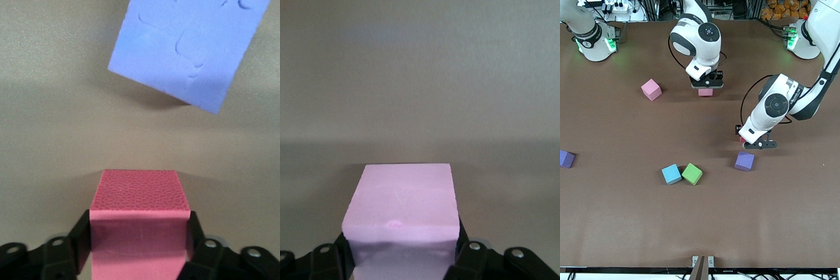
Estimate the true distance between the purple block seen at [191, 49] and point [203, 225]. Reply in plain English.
I get 0.156 m.
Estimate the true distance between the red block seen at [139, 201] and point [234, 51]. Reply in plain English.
I get 0.099 m.
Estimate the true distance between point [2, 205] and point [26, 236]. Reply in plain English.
I get 0.034 m.
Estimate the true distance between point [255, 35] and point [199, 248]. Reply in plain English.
I get 0.150 m.
